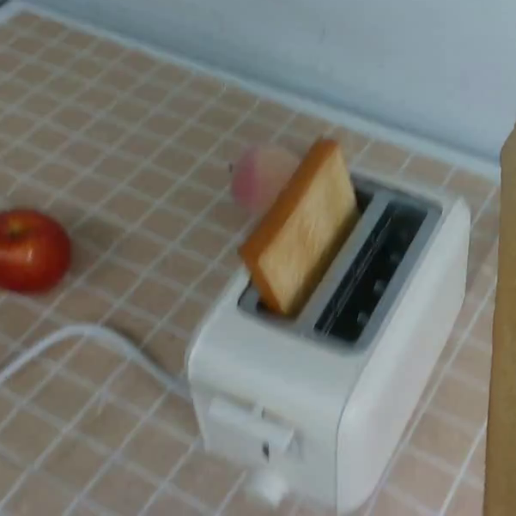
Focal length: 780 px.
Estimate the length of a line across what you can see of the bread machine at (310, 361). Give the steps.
Real size: about 23.0 cm
Edges: (254, 473), (400, 182)
Size in the image = sqrt((400 - 254)^2 + (473 - 182)^2) = 326 px
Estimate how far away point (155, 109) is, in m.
0.889
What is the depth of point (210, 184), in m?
0.805
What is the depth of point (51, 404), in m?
0.644
